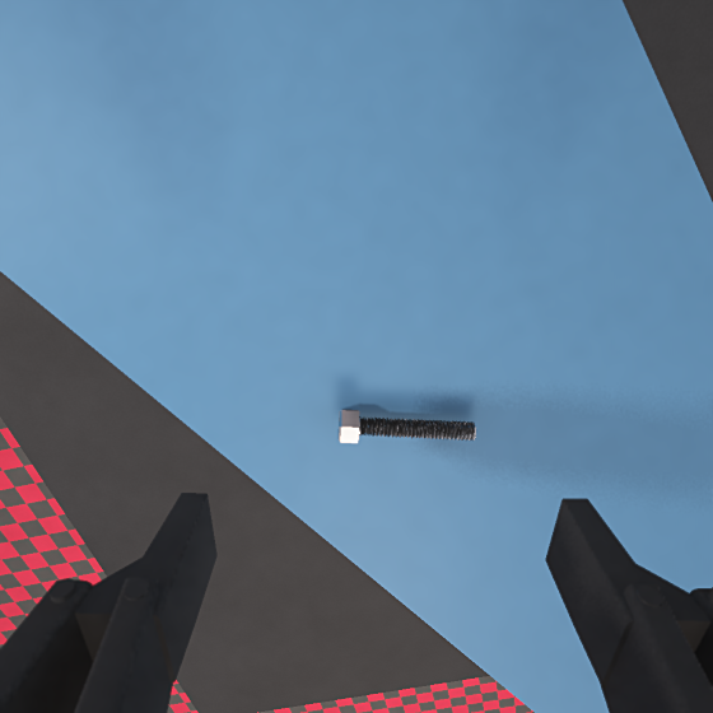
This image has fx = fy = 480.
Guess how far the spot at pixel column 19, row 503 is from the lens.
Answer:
In camera coordinates, the spot at pixel column 19, row 503 has a depth of 1.094 metres.
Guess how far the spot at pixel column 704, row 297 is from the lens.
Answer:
In camera coordinates, the spot at pixel column 704, row 297 has a depth of 0.176 metres.
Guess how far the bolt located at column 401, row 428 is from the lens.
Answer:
In camera coordinates, the bolt located at column 401, row 428 has a depth of 0.188 metres.
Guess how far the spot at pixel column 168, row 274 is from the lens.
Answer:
In camera coordinates, the spot at pixel column 168, row 274 has a depth of 0.166 metres.
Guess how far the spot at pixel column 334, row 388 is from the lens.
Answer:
In camera coordinates, the spot at pixel column 334, row 388 has a depth of 0.189 metres.
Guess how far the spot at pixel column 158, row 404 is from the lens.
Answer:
In camera coordinates, the spot at pixel column 158, row 404 has a depth of 0.190 metres.
